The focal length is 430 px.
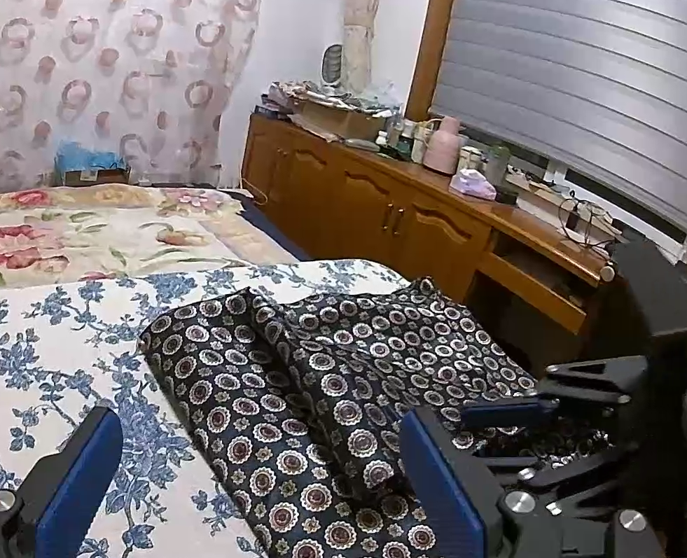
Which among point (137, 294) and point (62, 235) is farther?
point (62, 235)

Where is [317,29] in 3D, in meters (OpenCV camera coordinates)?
(-0.085, -1.435, 2.199)

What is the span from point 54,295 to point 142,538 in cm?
23.3

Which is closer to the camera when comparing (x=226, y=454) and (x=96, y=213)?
(x=226, y=454)

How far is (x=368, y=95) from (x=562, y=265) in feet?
4.363

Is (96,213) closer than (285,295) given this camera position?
No

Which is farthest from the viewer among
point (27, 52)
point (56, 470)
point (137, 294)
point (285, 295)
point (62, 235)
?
point (27, 52)

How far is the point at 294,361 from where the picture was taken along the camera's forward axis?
0.846ft

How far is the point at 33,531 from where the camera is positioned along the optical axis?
5.2 centimetres

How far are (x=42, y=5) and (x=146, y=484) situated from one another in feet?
6.644

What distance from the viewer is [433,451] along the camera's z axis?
0.097m

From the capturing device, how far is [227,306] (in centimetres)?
31.0

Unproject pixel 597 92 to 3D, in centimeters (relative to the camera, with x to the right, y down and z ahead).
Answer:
(104.7, -74.0, 139.8)

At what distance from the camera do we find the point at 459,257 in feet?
4.801

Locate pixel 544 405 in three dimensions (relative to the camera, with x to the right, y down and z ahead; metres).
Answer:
(0.099, 0.058, 0.187)

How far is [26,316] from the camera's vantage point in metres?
0.270

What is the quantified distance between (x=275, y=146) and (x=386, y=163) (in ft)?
2.296

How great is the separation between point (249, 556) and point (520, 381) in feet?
0.962

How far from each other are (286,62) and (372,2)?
599mm

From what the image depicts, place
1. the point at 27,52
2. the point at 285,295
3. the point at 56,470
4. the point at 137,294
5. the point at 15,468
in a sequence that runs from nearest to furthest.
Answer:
the point at 56,470 → the point at 15,468 → the point at 137,294 → the point at 285,295 → the point at 27,52

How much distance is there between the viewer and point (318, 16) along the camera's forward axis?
2.164 meters

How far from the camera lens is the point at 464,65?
180.7cm

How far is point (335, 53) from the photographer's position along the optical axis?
222.0 centimetres
